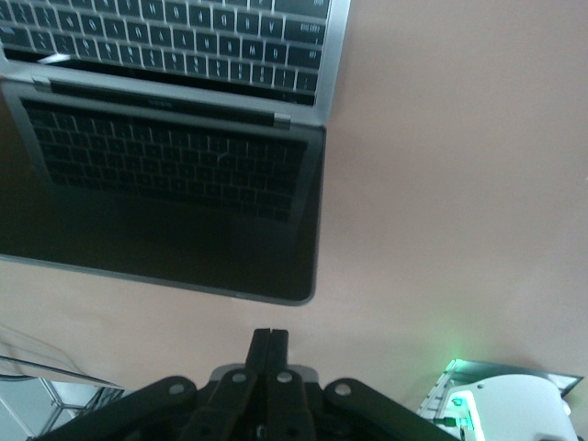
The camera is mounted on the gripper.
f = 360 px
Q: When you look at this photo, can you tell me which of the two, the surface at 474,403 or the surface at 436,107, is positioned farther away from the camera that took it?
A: The surface at 474,403 is the farther one.
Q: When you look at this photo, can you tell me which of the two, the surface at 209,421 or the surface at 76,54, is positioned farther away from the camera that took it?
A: The surface at 76,54 is the farther one.
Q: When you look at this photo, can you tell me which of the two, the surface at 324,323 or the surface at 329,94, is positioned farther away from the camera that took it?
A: The surface at 324,323 is the farther one.
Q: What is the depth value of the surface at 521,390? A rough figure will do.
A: Looks like 20 inches.
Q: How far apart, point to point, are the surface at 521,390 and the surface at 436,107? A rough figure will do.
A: Close to 17 inches.
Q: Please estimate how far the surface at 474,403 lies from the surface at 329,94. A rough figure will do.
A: 20 inches
